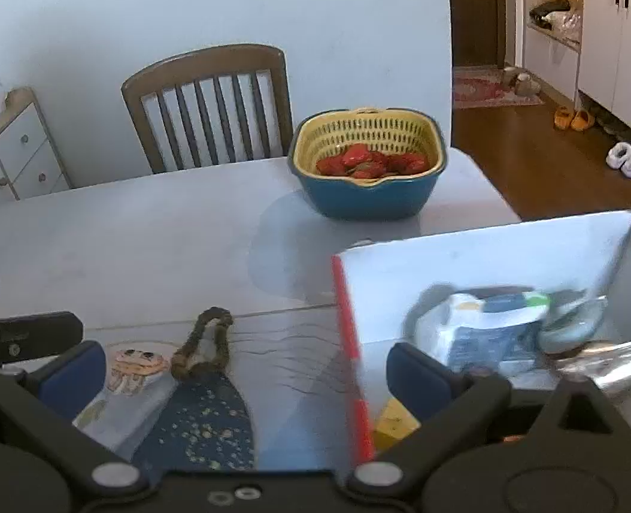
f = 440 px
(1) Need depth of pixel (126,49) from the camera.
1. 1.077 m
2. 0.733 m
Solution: 1
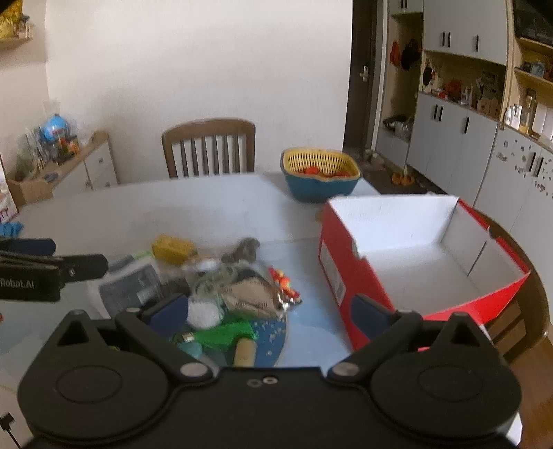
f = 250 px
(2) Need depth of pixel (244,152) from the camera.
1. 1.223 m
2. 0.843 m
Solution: 1
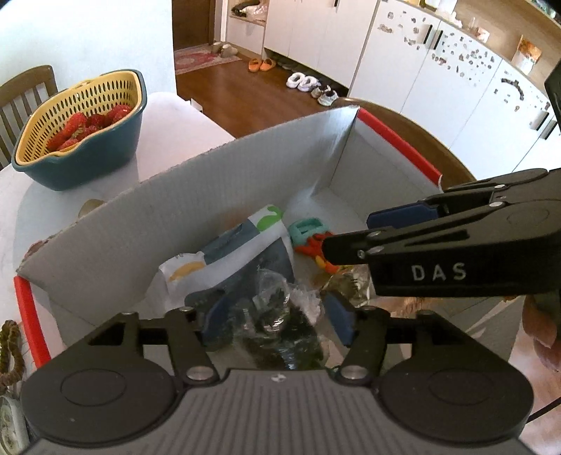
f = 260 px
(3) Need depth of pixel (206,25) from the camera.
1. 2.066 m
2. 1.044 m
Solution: 1
